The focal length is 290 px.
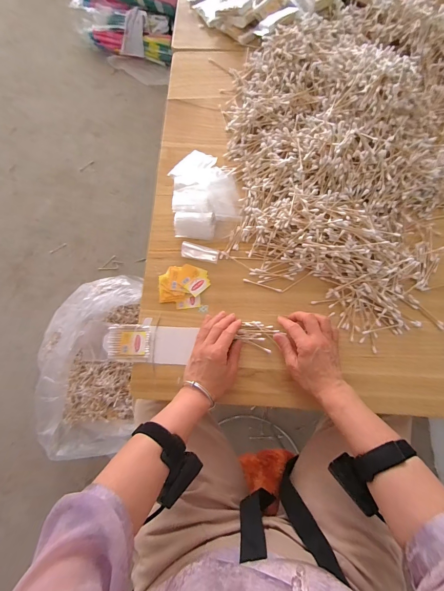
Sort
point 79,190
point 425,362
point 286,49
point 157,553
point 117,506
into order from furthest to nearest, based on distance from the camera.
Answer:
1. point 79,190
2. point 286,49
3. point 425,362
4. point 157,553
5. point 117,506

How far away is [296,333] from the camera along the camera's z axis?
1.372ft

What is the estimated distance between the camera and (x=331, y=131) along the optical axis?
19.45 inches

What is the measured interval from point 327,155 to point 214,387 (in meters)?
0.425

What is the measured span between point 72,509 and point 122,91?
149.0 centimetres

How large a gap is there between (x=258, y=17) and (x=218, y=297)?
0.603m

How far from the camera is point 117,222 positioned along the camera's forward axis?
1.097 meters

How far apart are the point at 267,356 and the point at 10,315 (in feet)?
3.502

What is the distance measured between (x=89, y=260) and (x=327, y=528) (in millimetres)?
998

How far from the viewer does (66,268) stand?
1.086 m

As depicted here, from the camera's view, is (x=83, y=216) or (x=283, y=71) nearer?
(x=283, y=71)

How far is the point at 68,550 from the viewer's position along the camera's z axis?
0.825ft

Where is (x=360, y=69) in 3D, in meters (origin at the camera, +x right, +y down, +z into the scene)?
(0.239, -0.392, 0.498)

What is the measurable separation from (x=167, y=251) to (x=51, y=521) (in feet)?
1.284

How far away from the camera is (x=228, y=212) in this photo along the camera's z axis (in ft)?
1.676

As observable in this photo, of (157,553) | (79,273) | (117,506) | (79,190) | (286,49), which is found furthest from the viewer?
(79,190)

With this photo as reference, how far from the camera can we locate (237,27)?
619 millimetres

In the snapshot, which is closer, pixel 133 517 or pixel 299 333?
pixel 133 517

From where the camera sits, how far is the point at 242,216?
530mm

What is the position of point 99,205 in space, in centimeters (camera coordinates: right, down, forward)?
(-47.8, -35.0, 112.0)

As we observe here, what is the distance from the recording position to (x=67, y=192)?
1137mm

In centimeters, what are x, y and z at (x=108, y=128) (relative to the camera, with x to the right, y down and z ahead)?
(-47.9, -70.6, 121.7)

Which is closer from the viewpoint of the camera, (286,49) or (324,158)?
(324,158)
